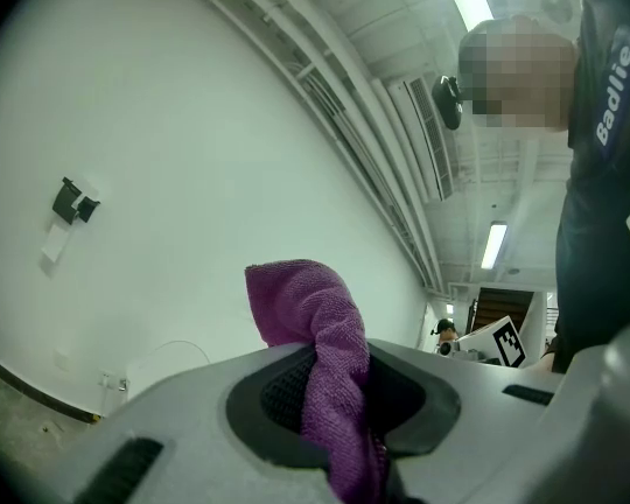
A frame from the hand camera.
depth reading for the cloth at pixel 335,370 - 0.08 m
est. distance the point at 434,214 to the cloth at pixel 335,370 - 2.67 m
the point at 425,182 depth beyond the point at 301,285 - 1.42 m
distance from camera to the point at 439,195 - 1.55 m
